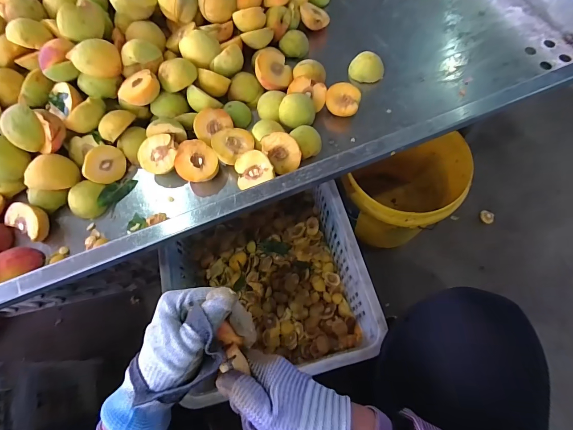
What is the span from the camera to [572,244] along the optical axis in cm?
90.2

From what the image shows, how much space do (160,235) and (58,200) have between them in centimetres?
20.8

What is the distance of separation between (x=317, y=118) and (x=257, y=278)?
0.392 metres

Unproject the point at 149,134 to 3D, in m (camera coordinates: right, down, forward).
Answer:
(-0.216, -0.126, 0.501)

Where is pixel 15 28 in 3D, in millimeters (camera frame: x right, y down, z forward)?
(-422, -290, 495)

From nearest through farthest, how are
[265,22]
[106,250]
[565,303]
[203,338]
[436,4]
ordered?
[203,338] < [106,250] < [265,22] < [436,4] < [565,303]

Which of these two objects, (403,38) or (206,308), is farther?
(403,38)

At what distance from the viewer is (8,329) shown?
2.710ft

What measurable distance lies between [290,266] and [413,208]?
0.439 meters

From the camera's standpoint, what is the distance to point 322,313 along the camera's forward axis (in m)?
0.687

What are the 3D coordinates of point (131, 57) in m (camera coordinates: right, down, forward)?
(-0.248, -0.251, 0.507)

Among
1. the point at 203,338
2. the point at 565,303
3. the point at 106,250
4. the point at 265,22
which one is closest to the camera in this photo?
the point at 203,338

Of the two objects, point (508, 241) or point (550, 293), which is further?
point (508, 241)

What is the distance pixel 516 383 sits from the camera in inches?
13.62

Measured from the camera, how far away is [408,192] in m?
0.933

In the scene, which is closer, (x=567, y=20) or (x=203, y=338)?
(x=203, y=338)

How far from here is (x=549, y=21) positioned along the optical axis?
611mm

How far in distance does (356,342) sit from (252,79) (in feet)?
1.783

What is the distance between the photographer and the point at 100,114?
1.655ft

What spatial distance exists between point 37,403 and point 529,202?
1.238 meters

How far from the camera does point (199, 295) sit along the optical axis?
29.2 cm

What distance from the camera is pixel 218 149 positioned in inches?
18.91

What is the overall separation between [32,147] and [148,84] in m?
0.198
